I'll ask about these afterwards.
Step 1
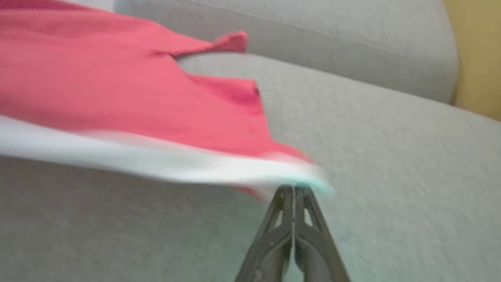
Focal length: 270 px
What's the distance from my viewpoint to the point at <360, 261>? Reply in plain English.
About 14.7 centimetres.
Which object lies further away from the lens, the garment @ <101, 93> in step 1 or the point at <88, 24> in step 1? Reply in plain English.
I think the point at <88, 24> in step 1.
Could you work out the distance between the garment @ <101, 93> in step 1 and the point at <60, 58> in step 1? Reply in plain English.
Looks like 5.2 centimetres.
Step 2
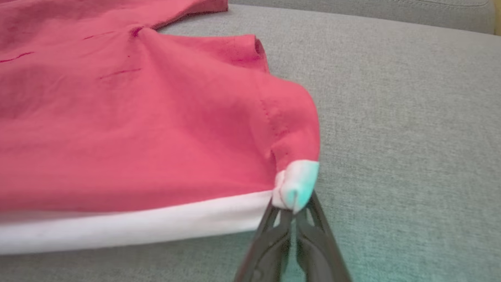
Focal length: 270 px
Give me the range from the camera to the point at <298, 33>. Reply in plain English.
23.5 centimetres.
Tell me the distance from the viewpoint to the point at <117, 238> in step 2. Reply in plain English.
It's about 10.9 centimetres away.
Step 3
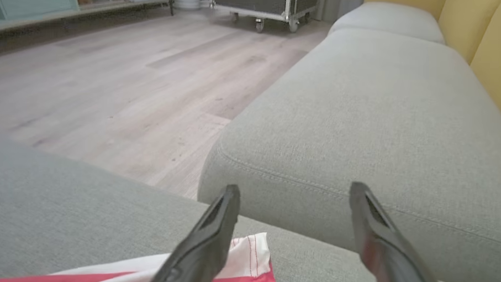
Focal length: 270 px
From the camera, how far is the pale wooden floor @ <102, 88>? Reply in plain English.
140.8 centimetres.
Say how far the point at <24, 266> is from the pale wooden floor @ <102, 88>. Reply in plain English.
About 134.3 centimetres, straight-line.
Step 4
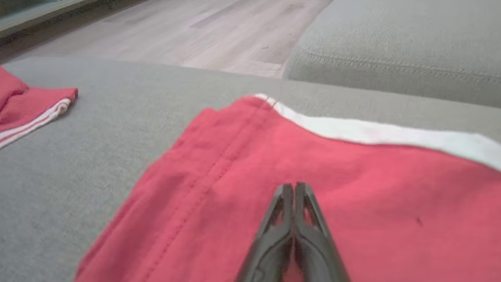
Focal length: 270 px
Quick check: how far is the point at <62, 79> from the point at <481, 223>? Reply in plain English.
Looks like 42.3 centimetres.
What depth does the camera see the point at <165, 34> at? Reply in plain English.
165.5 centimetres.
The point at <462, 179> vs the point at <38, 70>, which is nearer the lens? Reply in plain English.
That would be the point at <462, 179>.
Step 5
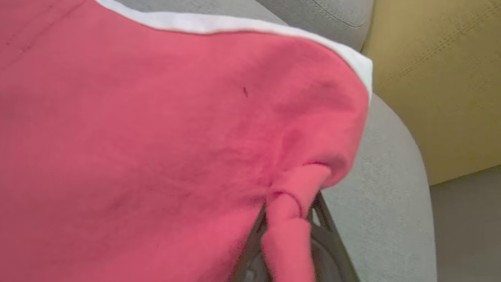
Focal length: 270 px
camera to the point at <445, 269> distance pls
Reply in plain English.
44.2 centimetres or so.
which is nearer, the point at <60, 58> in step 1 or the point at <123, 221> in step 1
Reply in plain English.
The nearer one is the point at <123, 221> in step 1.
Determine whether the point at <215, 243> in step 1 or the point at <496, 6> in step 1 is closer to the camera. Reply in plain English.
Should be the point at <215, 243> in step 1.
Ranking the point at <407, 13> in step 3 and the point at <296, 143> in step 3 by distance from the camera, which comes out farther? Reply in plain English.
Farther: the point at <407, 13> in step 3
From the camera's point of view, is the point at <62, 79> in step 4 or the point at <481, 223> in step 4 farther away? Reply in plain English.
I think the point at <62, 79> in step 4.
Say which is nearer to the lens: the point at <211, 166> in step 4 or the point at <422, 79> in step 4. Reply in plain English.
The point at <211, 166> in step 4 is closer.
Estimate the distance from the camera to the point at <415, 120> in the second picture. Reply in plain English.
About 15.7 centimetres.
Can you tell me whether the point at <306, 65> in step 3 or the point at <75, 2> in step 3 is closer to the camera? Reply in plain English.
the point at <306, 65> in step 3
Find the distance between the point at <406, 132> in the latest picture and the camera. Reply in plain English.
About 34.1 centimetres.
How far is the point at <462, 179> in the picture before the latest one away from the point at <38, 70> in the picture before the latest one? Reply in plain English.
Close to 49.0 centimetres.
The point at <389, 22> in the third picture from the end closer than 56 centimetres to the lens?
No.
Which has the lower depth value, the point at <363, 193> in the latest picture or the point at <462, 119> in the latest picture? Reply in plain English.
That's the point at <363, 193> in the latest picture.
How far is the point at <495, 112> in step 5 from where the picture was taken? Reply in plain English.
The point at <495, 112> in step 5 sits about 33.7 centimetres away.
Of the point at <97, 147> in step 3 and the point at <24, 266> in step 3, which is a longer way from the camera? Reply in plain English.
The farther one is the point at <97, 147> in step 3.
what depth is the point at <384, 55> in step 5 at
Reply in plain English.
Maybe 41.2 centimetres.
